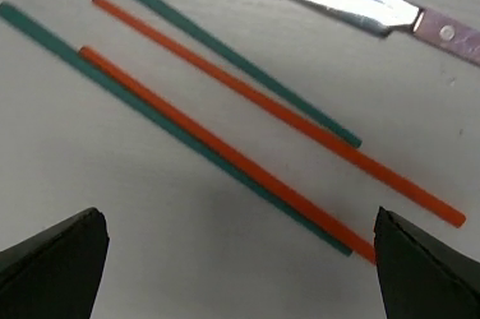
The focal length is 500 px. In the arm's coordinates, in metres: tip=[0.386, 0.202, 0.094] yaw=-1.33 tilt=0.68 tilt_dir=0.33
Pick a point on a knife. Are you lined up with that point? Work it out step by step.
Knife: at (414, 13)
Where the gripper would land if lowered straight down: (259, 166)
Error right in the picture: about 0.064 m
Error up in the picture: about 0.067 m
Picture right, in the arm's axes = (cos(yaw), sin(yaw)) = (cos(-1.33), sin(-1.33)) = (0.238, -0.971)
Picture up, in the arm's axes = (-sin(yaw), cos(yaw)) = (0.971, 0.238)
Move = error right * picture right + error up * picture up = 0.064 * (0.238, -0.971) + 0.067 * (0.971, 0.238) = (0.080, -0.046) m
New position = tip + move = (0.386, 0.202) + (0.080, -0.046) = (0.466, 0.156) m
Length of the move = sqrt(0.080^2 + (-0.046)^2) = 0.092 m
Lined up (within 0.02 m)? 0.092 >= 0.02, so no
